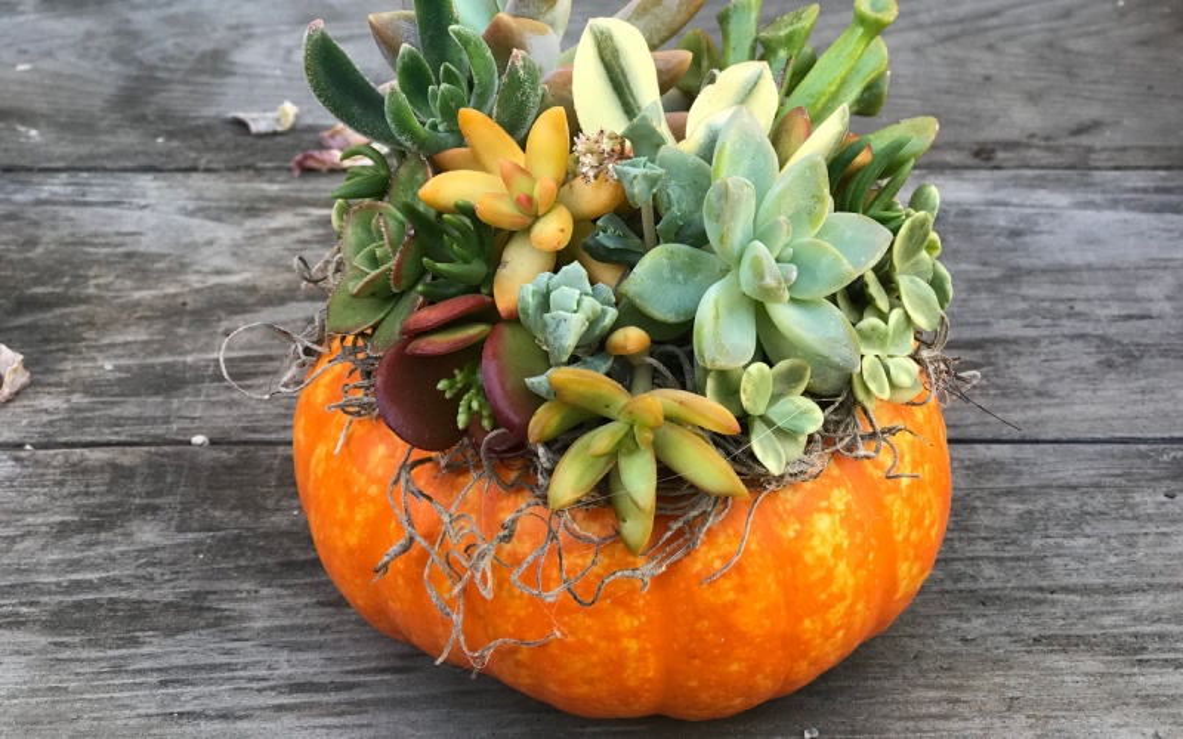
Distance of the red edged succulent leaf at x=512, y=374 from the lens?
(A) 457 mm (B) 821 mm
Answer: (A)
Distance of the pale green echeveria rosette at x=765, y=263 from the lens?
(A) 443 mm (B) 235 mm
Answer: (A)
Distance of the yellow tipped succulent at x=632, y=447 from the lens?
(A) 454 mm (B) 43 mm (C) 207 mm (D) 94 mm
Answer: (A)
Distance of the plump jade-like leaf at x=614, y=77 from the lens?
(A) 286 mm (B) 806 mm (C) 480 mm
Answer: (C)
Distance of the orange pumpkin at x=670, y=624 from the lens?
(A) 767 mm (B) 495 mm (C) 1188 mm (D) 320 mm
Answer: (B)
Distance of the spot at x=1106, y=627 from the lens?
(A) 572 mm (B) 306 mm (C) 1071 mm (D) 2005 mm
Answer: (A)
